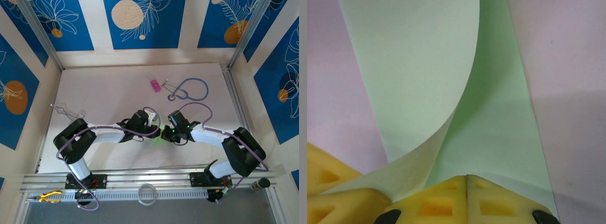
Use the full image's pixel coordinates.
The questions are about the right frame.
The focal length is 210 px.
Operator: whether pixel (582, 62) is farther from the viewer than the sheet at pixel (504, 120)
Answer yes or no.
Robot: no
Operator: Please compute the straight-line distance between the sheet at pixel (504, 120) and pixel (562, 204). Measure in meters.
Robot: Looks like 0.044 m.
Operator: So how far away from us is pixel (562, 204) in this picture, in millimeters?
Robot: Depth: 90 mm.
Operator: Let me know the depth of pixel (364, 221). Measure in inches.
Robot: Roughly 2.4 in.
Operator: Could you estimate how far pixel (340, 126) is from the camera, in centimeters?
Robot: I'd estimate 19.3 cm.
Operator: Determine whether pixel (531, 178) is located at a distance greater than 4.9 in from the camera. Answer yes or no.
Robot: no
